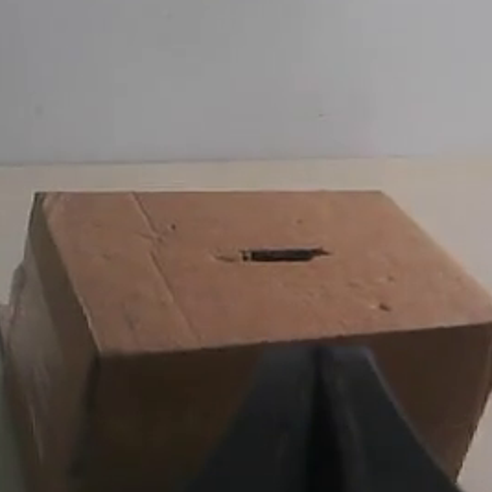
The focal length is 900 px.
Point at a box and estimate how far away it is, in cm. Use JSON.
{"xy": [140, 316], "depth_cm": 34.9}
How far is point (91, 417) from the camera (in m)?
0.329
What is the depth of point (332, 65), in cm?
77.2
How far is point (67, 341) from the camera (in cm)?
35.3
